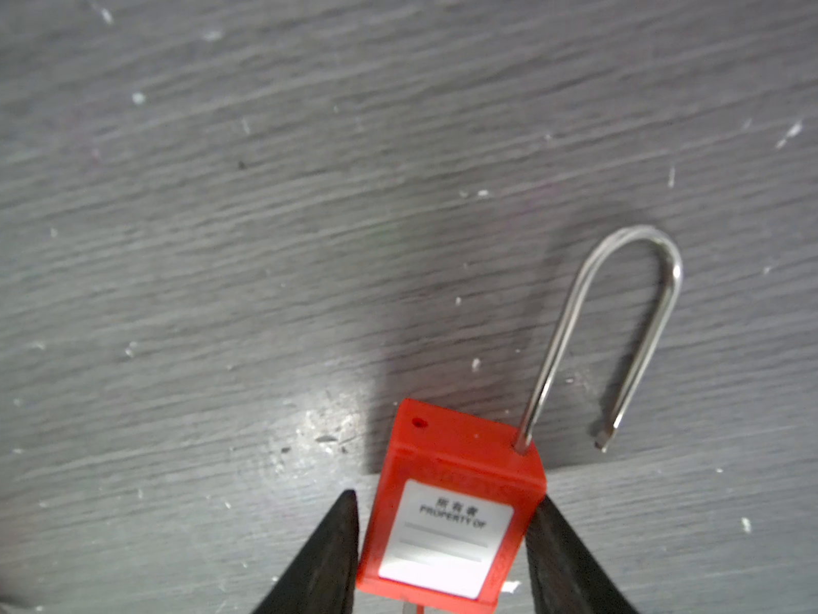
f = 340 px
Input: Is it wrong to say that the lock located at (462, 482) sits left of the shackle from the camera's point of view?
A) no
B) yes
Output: A) no
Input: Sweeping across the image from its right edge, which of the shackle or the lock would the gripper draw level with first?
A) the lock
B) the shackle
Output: B) the shackle
